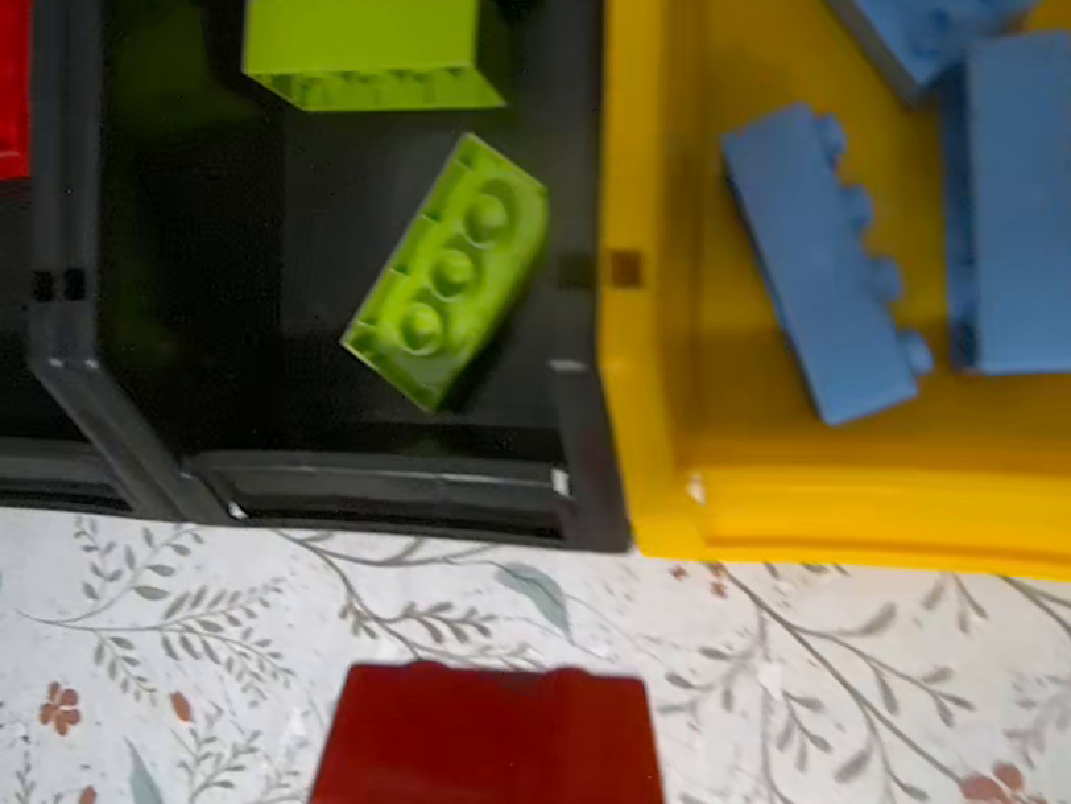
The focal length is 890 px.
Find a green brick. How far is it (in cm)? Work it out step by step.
Pixel: (453, 277)
Edges: (391, 382), (518, 168)
Apparent size = sqrt((518 - 391)**2 + (382 - 168)**2) = 249 px
Real size ~ 6.3 cm
Distance = focal length * real size / apparent size = 890 * 6.3 / 249 = 22.5 cm
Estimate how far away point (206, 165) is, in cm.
22.9
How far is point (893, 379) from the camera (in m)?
0.184
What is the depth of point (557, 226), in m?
0.162
